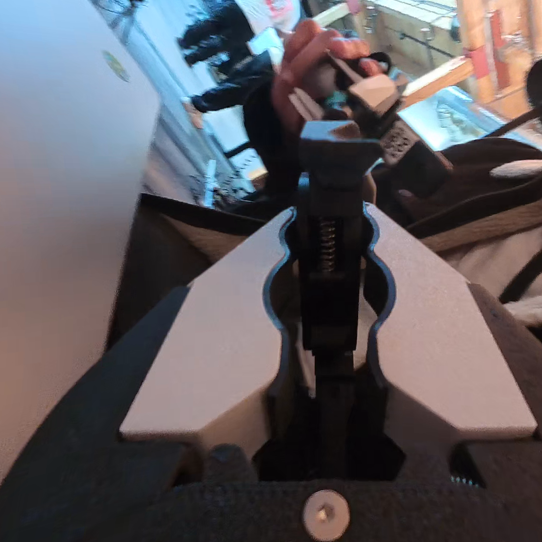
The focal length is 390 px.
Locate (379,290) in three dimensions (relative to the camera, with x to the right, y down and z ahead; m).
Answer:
(0.029, 0.005, 0.100)

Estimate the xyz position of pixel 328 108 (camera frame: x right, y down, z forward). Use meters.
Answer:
(0.038, -0.103, 0.237)

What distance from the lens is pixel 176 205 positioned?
415mm

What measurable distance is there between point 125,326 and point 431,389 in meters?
0.259

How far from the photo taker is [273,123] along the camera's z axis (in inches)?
15.54

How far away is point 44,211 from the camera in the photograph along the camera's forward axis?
237 mm

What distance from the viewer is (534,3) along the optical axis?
3.280 meters

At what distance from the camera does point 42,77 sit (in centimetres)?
30.2

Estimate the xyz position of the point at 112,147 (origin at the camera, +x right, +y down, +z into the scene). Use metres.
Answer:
(-0.128, -0.105, 0.346)

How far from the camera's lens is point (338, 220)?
11.1 centimetres

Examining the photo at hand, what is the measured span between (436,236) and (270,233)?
11.83 inches

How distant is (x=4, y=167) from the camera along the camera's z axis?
0.226m

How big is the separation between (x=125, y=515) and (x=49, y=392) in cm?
15.0

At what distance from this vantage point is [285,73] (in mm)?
328

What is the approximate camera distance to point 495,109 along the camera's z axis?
382.1 centimetres
